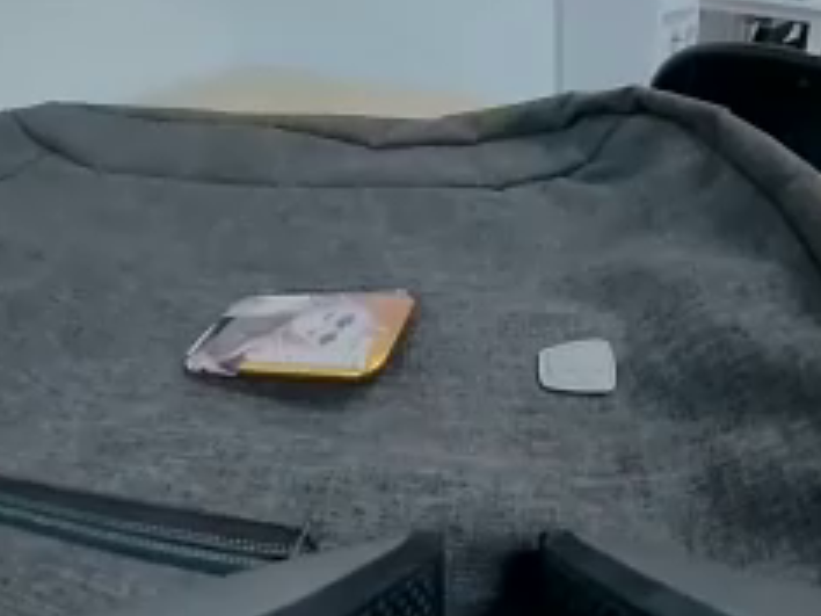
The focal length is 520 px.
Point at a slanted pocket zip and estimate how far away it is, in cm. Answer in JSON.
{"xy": [29, 495], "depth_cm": 8.5}
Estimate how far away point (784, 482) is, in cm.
9.4
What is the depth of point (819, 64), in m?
0.488
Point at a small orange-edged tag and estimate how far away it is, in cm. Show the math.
Pixel: (307, 339)
Opposite edges: (195, 341), (400, 335)
Apparent size = √((400 − 195)² + (341 − 335)²) = 205 px
Actual size ≈ 5.6 cm
Distance from the camera = focal length × actual size / apparent size = 520 × 5.6 / 205 = 14.2 cm
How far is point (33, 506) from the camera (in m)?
0.083
